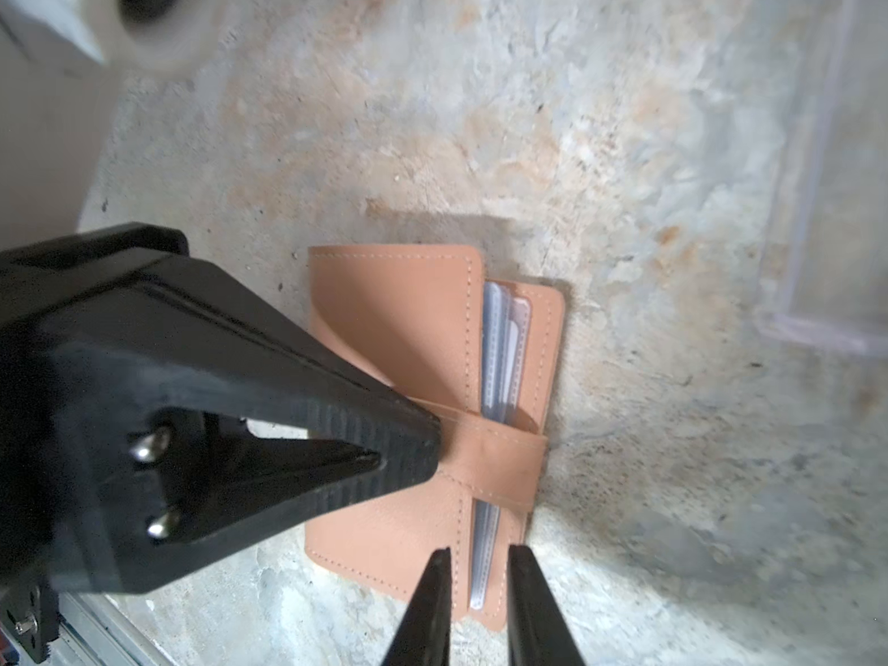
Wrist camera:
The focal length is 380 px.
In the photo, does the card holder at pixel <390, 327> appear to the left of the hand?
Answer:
Yes.
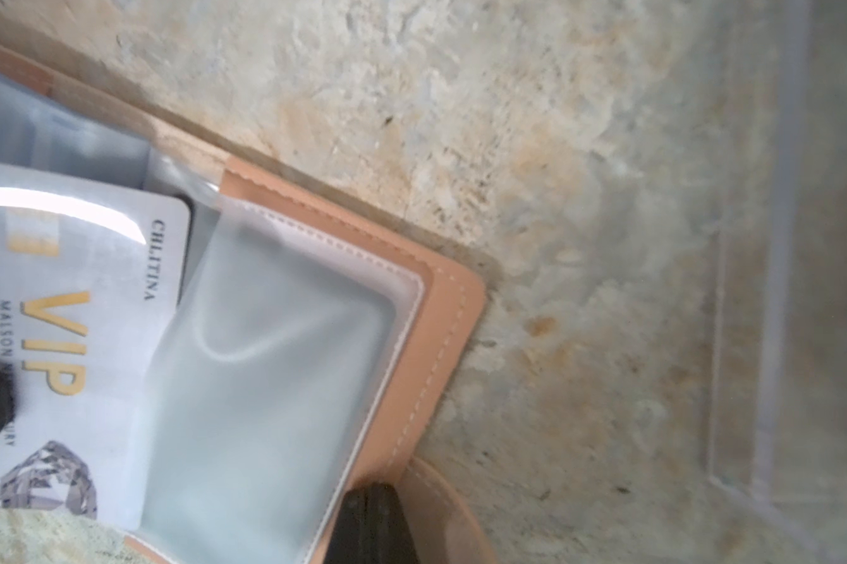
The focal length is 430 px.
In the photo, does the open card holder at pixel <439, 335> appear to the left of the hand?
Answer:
No.
